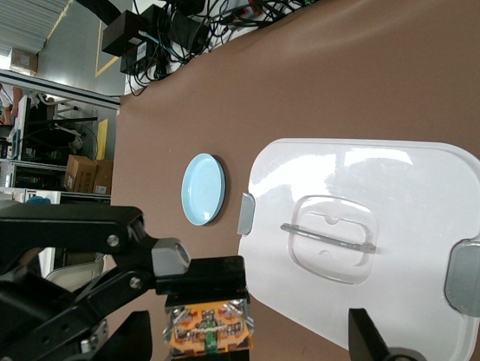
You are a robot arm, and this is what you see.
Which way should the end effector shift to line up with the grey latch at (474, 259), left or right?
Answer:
Right.
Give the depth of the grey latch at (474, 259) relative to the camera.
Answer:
~0.290 m.
